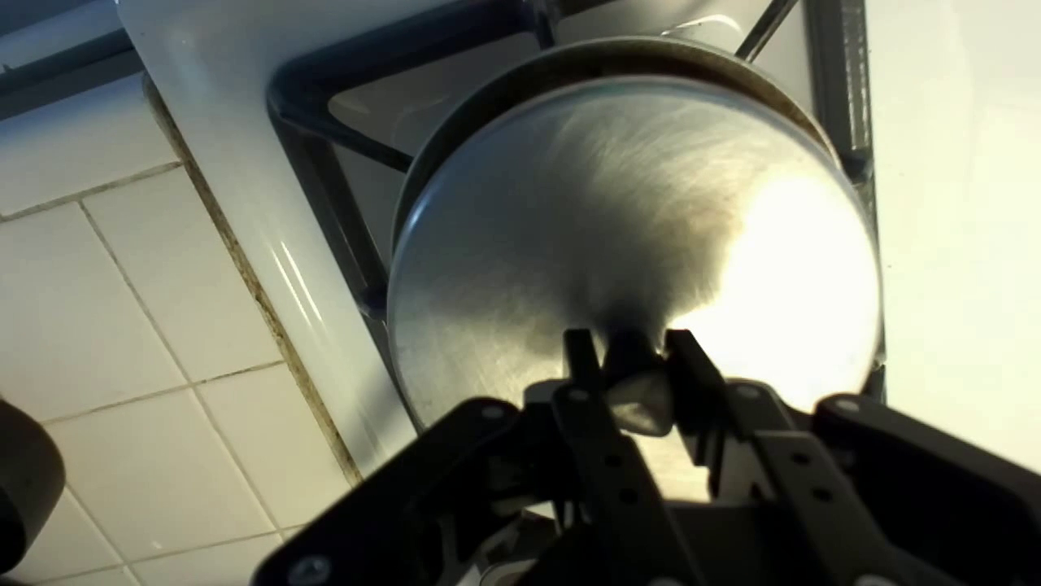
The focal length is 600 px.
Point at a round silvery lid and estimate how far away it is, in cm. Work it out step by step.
Position in the image: (638, 208)
Endpoints: (395, 254), (871, 236)
Span in pixels = √((871 − 395)² + (254 − 236)²) = 476 px
Actual span ≈ 14.1 cm
Depth = focal length × actual span ÷ span in pixels = 600 × 14.1 ÷ 476 = 17.8 cm
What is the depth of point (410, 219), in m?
0.182
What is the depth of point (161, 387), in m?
0.338
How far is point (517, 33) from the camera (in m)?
0.260
